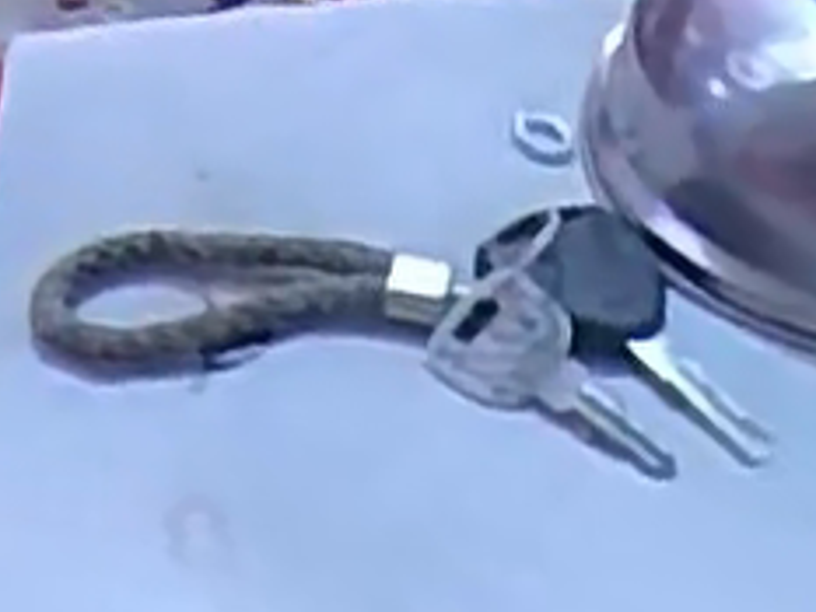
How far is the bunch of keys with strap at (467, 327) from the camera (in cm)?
42.1
